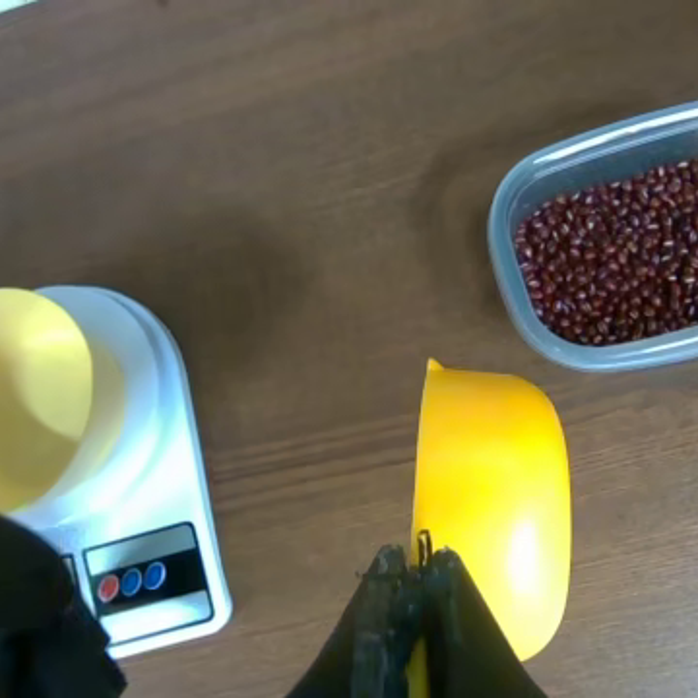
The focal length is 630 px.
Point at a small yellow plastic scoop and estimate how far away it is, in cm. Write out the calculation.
Pixel: (493, 512)
Edges: (413, 506), (568, 516)
Size in the image = √((568 − 413)² + (516 − 506)²) = 155 px
Physical size ≈ 2.7 cm
Distance from the camera = focal length × physical size / size in the image = 630 × 2.7 / 155 = 11.0 cm
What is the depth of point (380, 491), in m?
0.362
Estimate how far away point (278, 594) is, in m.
0.356
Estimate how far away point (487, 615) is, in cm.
7.1
